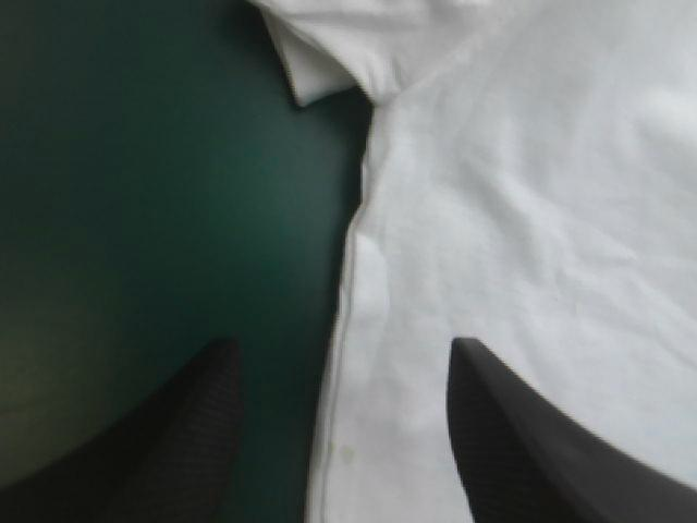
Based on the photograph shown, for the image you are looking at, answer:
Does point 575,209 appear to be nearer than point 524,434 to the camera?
No

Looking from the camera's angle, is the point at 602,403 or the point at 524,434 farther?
the point at 602,403

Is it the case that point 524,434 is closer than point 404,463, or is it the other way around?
point 524,434

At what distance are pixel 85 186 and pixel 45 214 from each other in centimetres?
1.4

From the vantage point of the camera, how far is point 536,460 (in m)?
0.073

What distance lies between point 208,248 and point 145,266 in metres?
0.019

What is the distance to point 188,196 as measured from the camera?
0.166 meters

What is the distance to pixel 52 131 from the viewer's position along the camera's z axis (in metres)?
0.161

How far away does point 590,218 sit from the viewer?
18.8 centimetres

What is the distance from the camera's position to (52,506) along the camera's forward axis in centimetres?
6.0

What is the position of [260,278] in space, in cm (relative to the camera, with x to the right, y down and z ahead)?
(-2.6, 1.4, 16.8)

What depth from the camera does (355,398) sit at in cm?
16.3

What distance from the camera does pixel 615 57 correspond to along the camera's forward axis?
0.636 feet

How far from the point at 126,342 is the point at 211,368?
74mm

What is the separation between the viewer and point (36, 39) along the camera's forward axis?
0.161 metres

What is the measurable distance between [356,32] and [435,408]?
0.399 feet

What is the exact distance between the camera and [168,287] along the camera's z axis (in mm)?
164

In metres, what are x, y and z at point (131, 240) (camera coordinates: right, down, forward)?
(-0.064, 0.002, 0.164)

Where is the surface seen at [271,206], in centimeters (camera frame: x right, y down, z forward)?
(-2.3, -0.9, 17.0)

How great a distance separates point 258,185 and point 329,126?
0.030m

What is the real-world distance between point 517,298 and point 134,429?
13.3 centimetres
